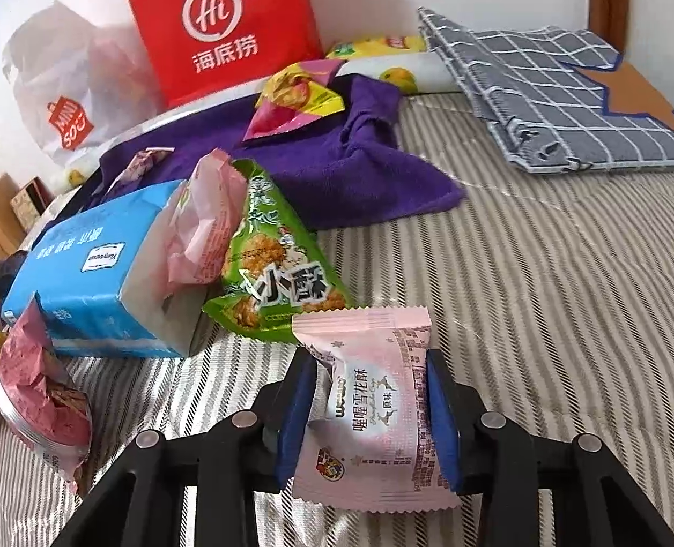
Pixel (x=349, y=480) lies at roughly 9 cm from the camera.
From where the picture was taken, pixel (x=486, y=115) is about 22 cm away.
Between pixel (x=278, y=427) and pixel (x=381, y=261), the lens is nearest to pixel (x=278, y=427).
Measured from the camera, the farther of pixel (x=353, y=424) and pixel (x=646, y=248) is pixel (x=646, y=248).
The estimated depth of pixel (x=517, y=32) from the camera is 30 cm.
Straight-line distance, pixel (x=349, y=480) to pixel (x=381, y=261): 11 cm.
